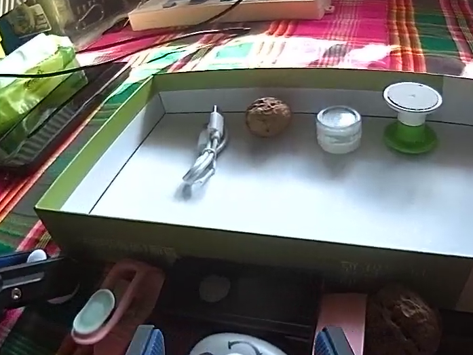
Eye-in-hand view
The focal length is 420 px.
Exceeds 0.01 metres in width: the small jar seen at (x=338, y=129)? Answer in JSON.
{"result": true}
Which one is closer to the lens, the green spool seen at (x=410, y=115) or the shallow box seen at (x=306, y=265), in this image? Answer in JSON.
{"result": "shallow box"}
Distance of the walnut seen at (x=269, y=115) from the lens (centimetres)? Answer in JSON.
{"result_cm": 24.1}
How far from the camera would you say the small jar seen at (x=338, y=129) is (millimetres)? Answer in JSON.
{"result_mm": 226}
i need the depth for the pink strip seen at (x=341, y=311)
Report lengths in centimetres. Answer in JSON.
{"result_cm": 14.6}
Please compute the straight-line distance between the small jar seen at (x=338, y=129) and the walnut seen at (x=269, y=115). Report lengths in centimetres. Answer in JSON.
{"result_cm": 4.3}
